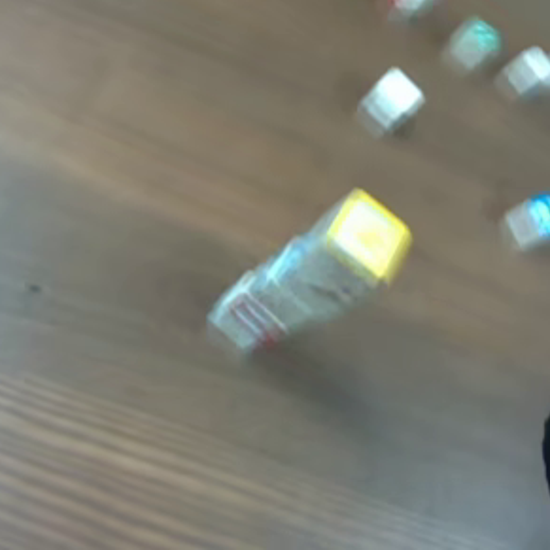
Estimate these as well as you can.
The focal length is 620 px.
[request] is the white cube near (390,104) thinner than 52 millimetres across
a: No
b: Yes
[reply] b
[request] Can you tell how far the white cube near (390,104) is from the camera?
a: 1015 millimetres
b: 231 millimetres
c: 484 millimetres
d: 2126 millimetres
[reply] c
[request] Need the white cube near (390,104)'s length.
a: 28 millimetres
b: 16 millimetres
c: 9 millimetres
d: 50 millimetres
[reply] d
